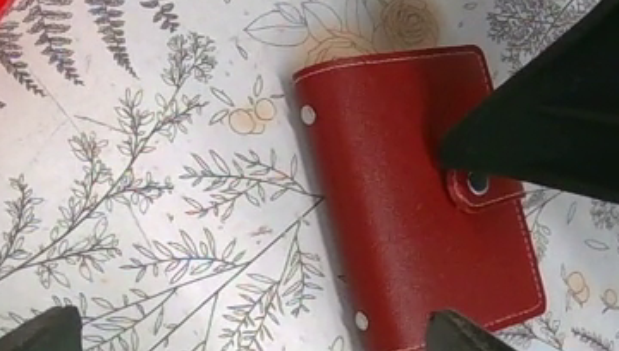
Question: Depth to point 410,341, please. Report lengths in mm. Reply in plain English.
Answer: The camera is separated from point 410,341 by 246 millimetres.

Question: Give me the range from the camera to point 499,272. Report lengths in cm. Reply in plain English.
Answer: Point 499,272 has a depth from the camera of 26.9 centimetres.

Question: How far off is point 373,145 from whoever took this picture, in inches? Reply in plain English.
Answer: The distance from the camera to point 373,145 is 10.0 inches.

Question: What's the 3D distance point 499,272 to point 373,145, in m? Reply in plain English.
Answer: Taking depth into account, point 499,272 and point 373,145 are 0.067 metres apart.

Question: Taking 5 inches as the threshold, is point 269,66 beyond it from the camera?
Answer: yes

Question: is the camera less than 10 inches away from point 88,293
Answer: yes

